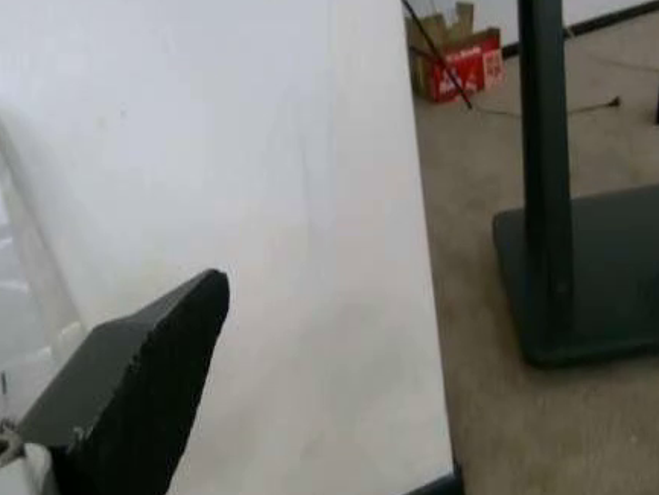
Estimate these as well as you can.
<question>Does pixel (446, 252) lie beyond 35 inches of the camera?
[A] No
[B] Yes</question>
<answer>B</answer>
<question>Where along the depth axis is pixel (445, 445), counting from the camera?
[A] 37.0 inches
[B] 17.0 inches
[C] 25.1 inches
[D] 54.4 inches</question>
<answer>C</answer>
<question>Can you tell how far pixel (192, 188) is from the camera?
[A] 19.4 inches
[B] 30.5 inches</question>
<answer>A</answer>
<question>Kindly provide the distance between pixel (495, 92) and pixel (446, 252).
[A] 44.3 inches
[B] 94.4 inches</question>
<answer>A</answer>
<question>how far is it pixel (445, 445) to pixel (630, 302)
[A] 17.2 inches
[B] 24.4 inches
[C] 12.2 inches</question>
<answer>A</answer>
